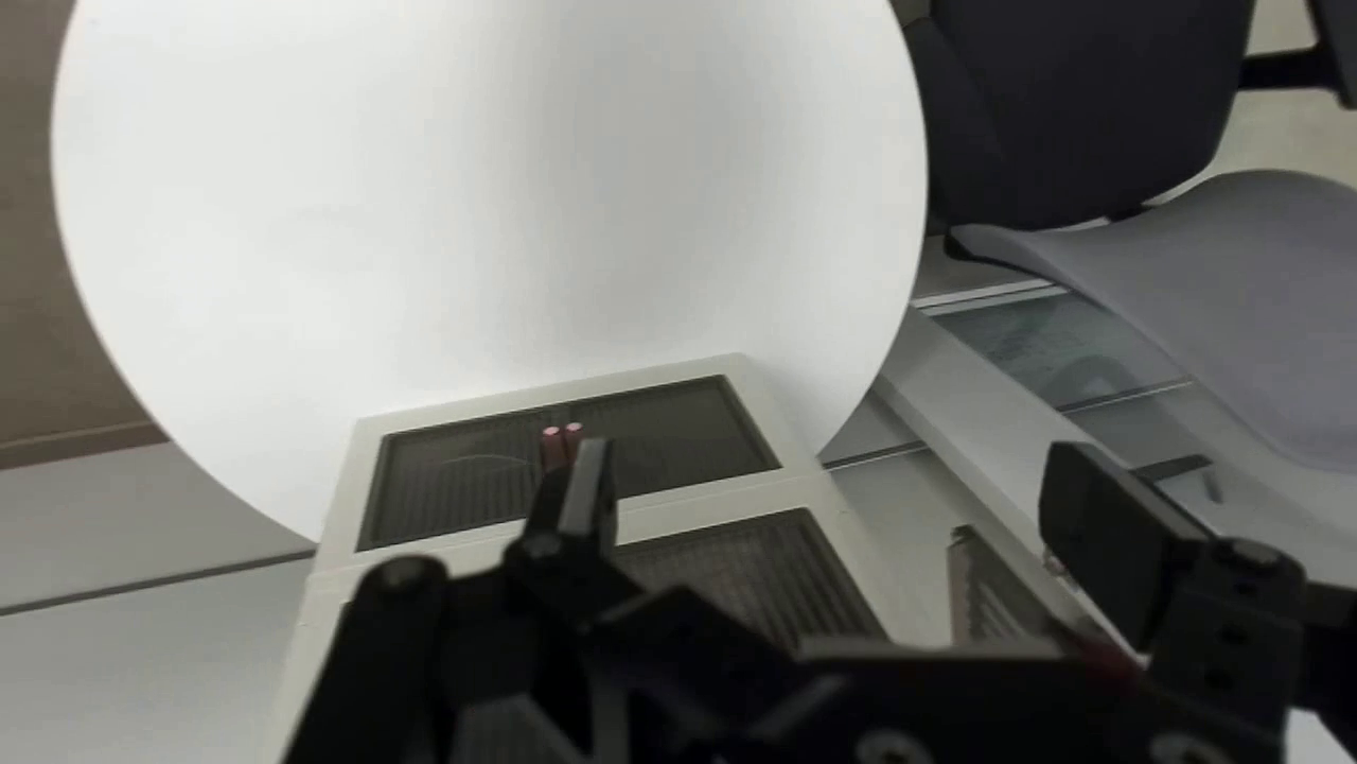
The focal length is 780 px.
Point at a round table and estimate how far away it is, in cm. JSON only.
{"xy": [487, 192], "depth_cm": 77.4}
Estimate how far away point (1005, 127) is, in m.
1.087
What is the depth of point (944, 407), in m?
1.190
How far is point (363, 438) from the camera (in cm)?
85.5
